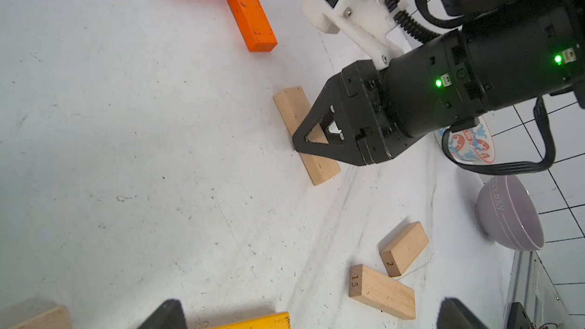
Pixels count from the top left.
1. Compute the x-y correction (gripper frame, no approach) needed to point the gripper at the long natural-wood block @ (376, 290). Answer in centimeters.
6 cm to the right and 14 cm down.
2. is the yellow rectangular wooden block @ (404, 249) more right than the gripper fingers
Yep.
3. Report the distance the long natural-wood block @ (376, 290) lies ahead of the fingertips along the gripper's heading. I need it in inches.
5 in.
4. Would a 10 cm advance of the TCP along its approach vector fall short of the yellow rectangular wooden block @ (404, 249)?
Yep.
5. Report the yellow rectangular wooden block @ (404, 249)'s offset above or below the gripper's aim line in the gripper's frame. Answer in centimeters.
15 cm down.
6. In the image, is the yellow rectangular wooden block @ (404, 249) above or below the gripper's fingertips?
Above.
